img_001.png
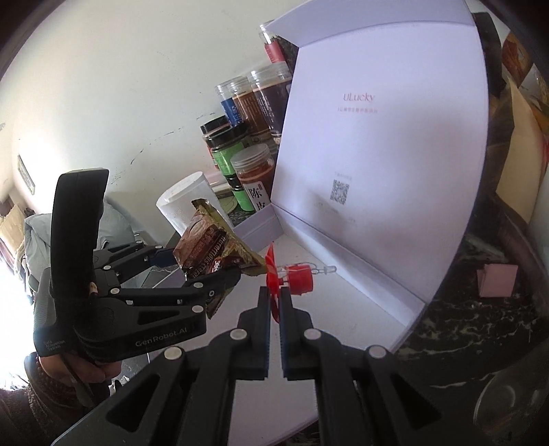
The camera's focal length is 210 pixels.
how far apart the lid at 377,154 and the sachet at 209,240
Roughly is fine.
They're about 16 cm apart.

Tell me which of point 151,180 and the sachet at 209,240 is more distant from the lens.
Point 151,180, it's more distant.

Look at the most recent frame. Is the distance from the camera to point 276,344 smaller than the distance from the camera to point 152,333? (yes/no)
no

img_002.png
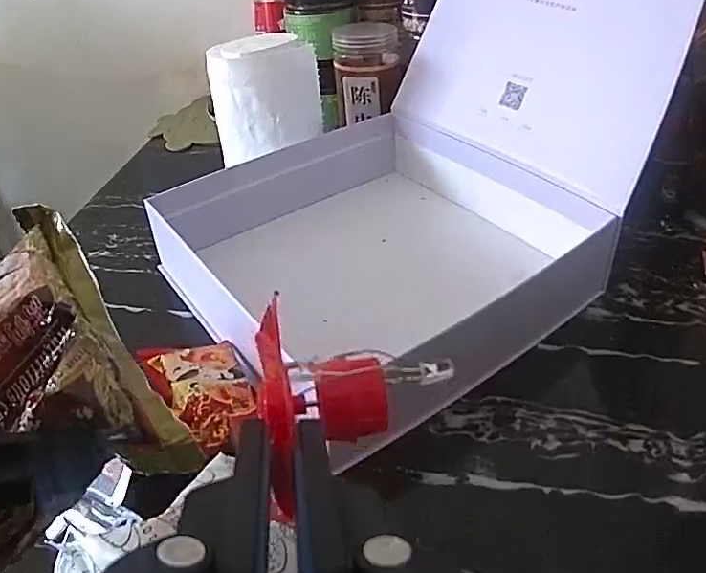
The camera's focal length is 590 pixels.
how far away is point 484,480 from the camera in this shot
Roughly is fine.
I'd estimate 27 cm.

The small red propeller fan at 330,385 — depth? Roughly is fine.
The small red propeller fan at 330,385 sits about 13 cm away.

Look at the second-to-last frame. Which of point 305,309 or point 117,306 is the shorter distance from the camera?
Going with point 117,306.

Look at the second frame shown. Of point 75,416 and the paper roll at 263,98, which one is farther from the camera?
The paper roll at 263,98, by depth.

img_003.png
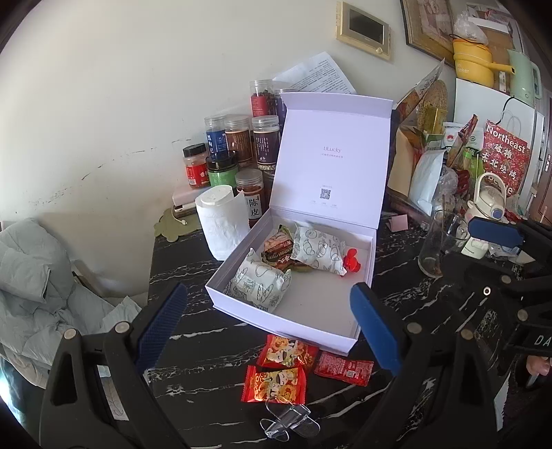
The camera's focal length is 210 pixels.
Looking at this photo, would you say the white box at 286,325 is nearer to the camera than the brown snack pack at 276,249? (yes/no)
yes

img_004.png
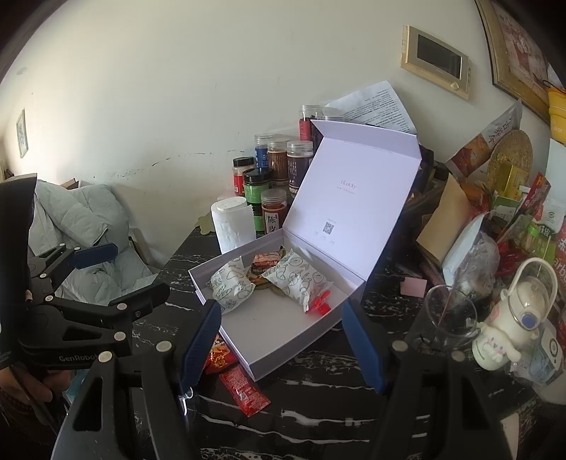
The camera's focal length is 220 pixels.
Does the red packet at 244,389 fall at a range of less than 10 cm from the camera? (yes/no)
no

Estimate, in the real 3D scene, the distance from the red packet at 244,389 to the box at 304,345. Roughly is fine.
11 cm

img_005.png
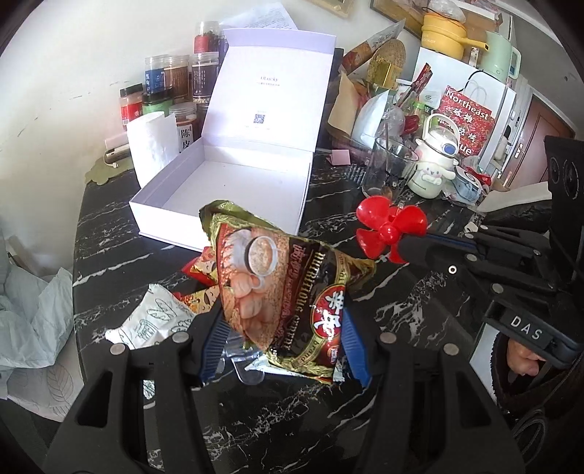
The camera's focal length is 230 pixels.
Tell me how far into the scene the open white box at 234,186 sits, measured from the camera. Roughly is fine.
37 cm from the camera.

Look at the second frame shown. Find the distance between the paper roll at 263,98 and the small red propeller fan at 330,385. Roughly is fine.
It comes to 34 cm.

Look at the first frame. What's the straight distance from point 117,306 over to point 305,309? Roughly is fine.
Estimated: 18 cm.

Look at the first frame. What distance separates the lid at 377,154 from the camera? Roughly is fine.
14 cm, roughly.

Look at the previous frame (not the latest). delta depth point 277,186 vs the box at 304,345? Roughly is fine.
Close to 24 cm.

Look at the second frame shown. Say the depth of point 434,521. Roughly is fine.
It's about 25 cm away.

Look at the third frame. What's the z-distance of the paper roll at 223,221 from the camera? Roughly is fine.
Roughly 35 cm from the viewpoint.

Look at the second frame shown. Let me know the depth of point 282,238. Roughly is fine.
Its depth is about 44 cm.

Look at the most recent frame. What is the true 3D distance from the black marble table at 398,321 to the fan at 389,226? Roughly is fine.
Around 17 cm, point to point.

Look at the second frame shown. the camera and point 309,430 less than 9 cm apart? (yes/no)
no

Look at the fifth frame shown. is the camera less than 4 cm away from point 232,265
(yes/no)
no

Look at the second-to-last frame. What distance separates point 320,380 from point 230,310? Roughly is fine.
About 19 cm, straight-line.

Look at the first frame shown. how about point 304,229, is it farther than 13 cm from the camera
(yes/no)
yes

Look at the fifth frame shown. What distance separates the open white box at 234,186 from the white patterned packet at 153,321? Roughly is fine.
The distance is about 27 cm.

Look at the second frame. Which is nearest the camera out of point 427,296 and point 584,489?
It's point 584,489.

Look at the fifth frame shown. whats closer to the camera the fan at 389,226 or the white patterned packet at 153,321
The fan.

